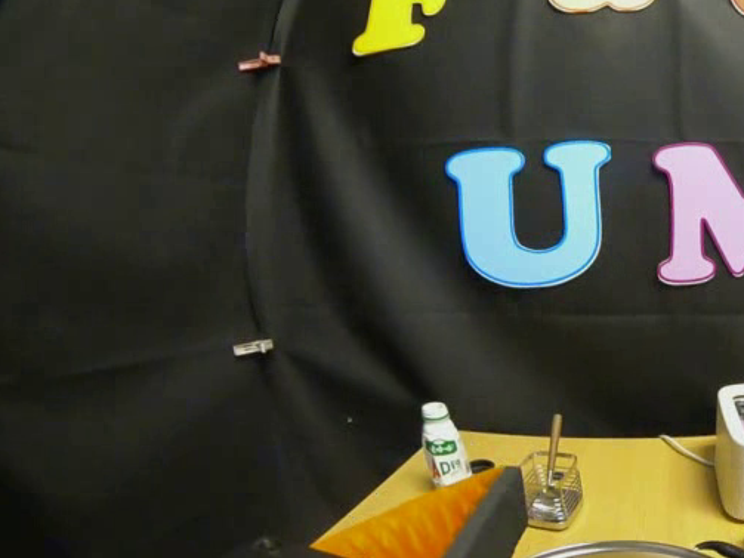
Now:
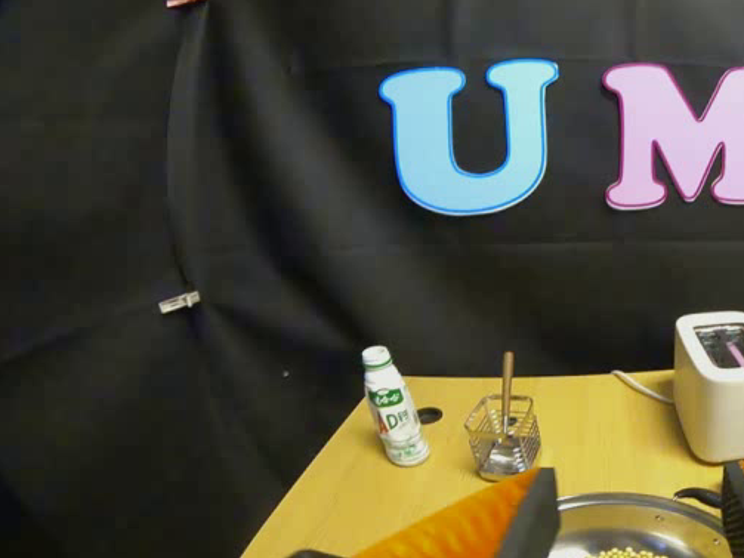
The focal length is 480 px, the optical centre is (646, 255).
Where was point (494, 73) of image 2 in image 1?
[551, 153]
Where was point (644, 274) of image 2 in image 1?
[694, 345]
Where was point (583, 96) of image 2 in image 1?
[635, 177]
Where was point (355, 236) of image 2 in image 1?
[423, 300]
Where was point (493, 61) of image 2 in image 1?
[549, 142]
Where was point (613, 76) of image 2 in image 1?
[662, 156]
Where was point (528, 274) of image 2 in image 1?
[585, 342]
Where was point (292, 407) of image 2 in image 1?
[354, 451]
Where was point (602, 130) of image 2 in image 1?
[653, 210]
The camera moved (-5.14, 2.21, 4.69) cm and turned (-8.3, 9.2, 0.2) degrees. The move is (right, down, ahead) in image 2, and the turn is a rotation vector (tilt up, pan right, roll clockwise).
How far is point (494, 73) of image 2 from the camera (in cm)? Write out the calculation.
Same point in image 1: (551, 153)
Lens distortion: too large to triangulate
Depth by eye ~ 78.1 cm
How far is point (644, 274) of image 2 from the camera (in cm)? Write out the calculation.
Same point in image 1: (694, 345)
Lens distortion: too large to triangulate
Depth by eye ~ 94.4 cm
